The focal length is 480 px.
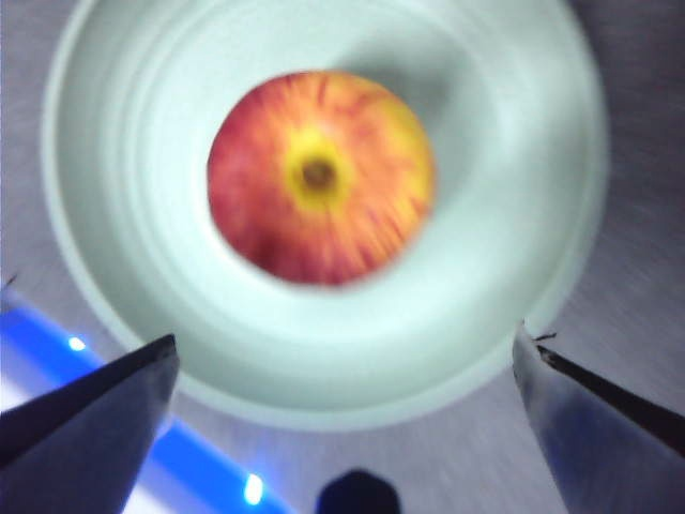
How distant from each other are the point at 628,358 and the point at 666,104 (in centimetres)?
11.0

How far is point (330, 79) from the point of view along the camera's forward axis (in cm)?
13.2

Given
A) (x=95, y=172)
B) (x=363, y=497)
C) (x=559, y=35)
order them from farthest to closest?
(x=363, y=497)
(x=95, y=172)
(x=559, y=35)

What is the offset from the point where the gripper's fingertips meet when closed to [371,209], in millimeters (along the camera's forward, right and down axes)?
(2, 6, -39)

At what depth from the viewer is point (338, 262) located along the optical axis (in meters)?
0.139

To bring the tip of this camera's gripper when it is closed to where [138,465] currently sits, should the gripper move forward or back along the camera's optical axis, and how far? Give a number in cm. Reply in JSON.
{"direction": "back", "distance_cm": 2.7}

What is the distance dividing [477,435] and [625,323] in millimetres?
84

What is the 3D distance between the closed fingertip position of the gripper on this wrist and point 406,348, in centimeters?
8.1

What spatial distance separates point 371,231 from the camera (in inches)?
5.42

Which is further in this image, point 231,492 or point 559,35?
point 231,492

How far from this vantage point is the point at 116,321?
195mm

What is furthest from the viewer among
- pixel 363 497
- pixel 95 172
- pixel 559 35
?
pixel 363 497

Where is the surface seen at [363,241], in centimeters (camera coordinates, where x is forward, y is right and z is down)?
(13.8, 0.4, -0.4)

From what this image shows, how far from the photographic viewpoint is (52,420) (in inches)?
3.29

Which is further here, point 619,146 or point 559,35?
point 619,146

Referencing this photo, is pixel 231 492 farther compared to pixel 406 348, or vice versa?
pixel 231 492

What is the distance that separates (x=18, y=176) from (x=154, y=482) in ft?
0.520

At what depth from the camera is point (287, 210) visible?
0.441 feet

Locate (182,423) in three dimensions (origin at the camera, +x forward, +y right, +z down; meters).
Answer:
(0.235, -0.082, 0.081)

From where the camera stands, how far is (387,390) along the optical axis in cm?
20.5

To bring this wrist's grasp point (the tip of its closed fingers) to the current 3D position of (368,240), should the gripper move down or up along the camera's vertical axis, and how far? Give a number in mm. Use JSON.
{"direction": "up", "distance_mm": 30}

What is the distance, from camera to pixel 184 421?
9.22 inches

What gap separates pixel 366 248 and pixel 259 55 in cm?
9.7

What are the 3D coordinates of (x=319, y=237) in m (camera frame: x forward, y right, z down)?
(0.137, -0.009, -0.005)

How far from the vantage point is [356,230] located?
0.137 m

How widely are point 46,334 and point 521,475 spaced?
235 mm

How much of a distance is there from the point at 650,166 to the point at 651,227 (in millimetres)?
26
